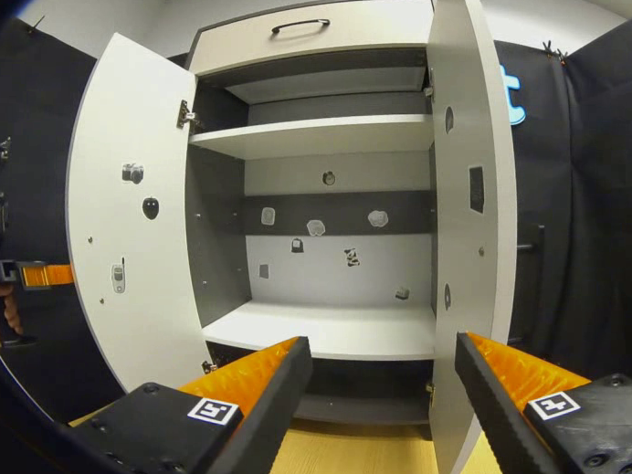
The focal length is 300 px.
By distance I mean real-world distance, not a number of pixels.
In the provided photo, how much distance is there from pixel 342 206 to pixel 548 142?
0.239 m

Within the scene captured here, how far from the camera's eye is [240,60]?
13.0 cm

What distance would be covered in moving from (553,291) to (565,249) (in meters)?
0.055

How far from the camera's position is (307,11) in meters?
0.118

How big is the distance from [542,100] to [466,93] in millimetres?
295

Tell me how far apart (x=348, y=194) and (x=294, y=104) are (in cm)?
9.4

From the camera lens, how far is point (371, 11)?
10.9 cm

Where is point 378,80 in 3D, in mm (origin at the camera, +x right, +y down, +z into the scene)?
(37, -115, 163)

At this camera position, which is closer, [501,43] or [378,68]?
[378,68]

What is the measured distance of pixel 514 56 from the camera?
218 mm

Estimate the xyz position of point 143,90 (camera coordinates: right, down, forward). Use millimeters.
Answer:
(-87, -72, 105)

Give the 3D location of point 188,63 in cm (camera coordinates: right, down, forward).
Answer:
(-8.5, -11.2, 13.5)

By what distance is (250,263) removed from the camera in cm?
23.2

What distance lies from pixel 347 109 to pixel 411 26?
0.332ft

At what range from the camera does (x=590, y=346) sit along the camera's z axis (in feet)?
0.572

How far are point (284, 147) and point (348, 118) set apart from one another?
2.46 inches

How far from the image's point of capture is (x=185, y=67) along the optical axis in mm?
136

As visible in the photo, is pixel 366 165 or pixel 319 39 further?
pixel 366 165

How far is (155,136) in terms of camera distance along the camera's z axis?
0.122 metres

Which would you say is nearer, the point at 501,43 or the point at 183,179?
the point at 183,179

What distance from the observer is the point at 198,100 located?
0.149 m
